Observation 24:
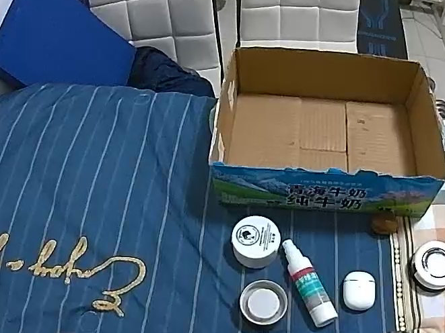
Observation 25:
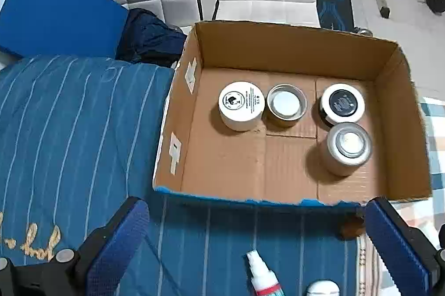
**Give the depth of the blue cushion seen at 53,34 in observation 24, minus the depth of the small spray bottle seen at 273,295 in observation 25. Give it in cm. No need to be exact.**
52 centimeters.

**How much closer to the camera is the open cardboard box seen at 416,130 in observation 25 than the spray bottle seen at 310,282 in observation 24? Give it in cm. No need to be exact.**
22 centimeters.

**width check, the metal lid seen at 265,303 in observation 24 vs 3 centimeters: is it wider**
Yes.

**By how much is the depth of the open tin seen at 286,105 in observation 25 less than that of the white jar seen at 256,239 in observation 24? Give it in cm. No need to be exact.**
16 centimeters.

